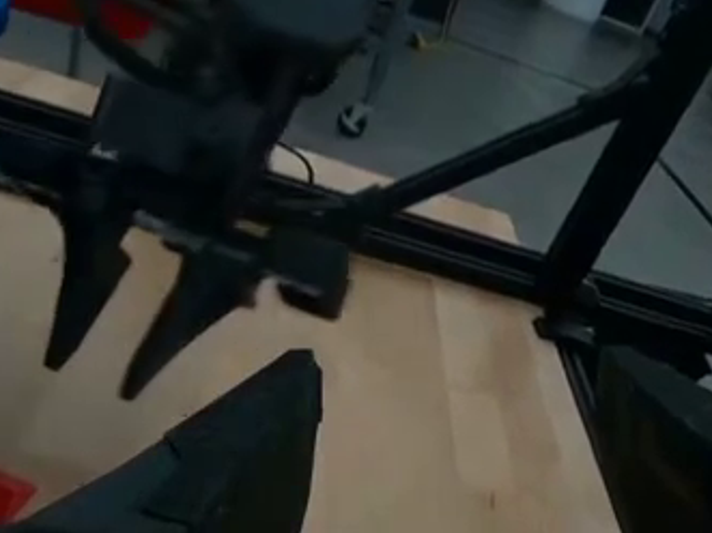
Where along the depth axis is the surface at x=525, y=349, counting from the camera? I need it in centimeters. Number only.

61.4

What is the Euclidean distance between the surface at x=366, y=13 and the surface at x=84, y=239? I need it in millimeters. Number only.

171

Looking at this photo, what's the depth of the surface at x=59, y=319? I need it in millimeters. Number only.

341

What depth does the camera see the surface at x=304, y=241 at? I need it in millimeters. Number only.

333

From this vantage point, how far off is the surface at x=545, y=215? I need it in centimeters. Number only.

275.7

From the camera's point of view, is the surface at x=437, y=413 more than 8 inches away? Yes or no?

yes

